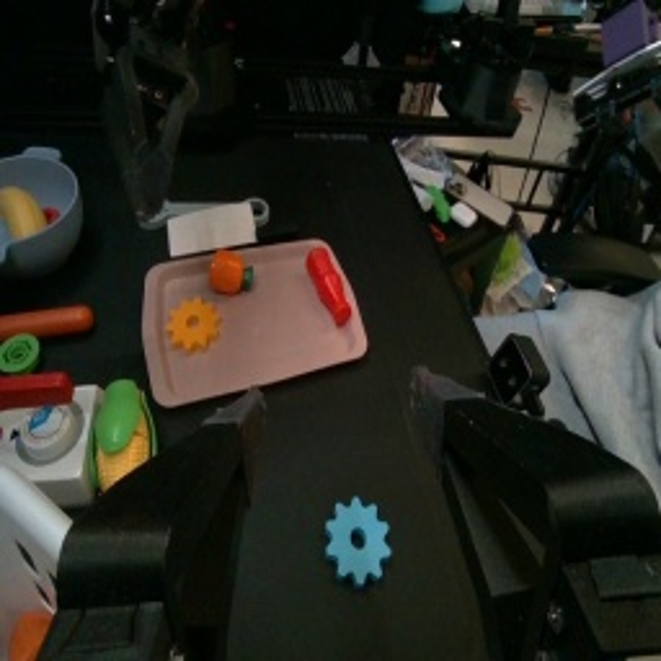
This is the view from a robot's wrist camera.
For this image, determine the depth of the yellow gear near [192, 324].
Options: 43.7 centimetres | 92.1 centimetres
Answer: 43.7 centimetres
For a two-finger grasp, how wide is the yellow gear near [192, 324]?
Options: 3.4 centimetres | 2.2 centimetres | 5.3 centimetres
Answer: 5.3 centimetres
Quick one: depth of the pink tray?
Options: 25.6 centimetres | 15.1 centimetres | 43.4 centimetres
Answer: 43.4 centimetres
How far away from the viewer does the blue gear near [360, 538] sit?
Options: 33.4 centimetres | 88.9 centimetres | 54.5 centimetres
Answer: 33.4 centimetres
